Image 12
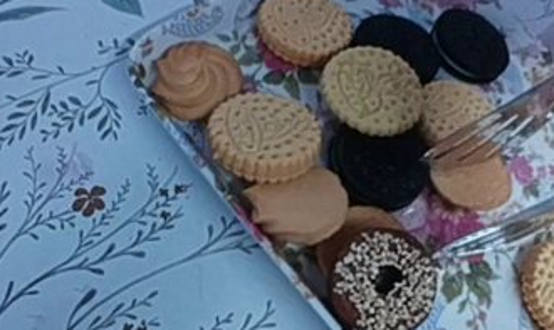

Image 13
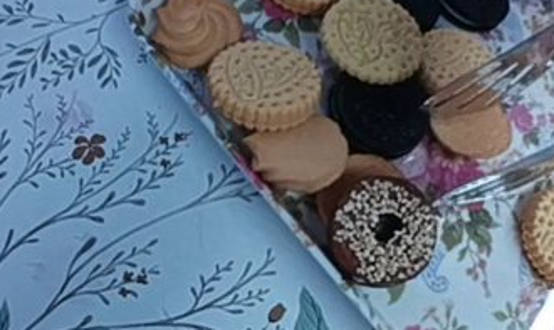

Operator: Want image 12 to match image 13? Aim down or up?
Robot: Down.
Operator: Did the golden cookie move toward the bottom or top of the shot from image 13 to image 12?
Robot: Bottom.
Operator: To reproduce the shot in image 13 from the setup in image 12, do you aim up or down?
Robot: Down.
